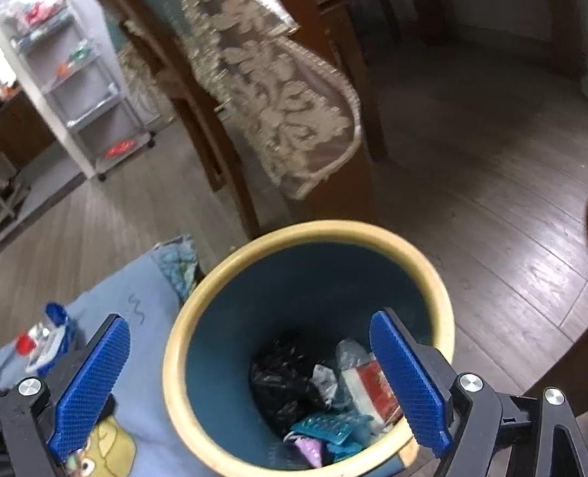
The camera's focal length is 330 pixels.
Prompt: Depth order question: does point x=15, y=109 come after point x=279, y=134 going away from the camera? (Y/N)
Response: Y

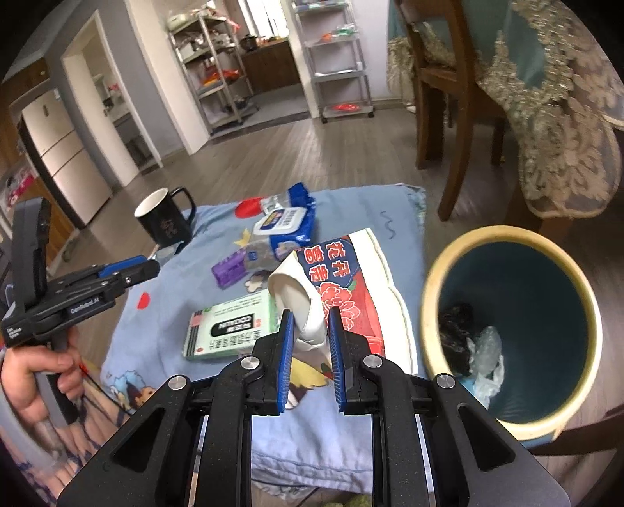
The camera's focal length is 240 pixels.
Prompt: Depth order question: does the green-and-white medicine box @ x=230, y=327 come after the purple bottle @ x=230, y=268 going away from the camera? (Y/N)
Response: N

